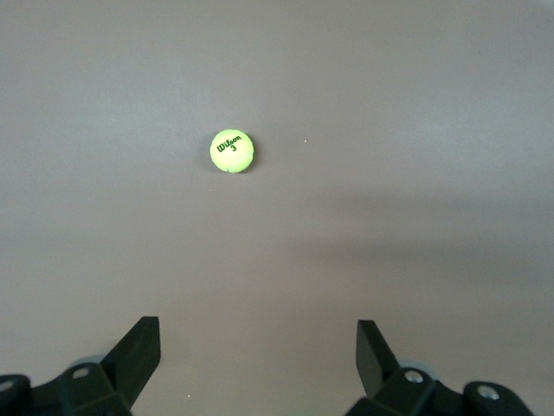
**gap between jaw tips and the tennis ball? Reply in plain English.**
I estimate 0.388m.

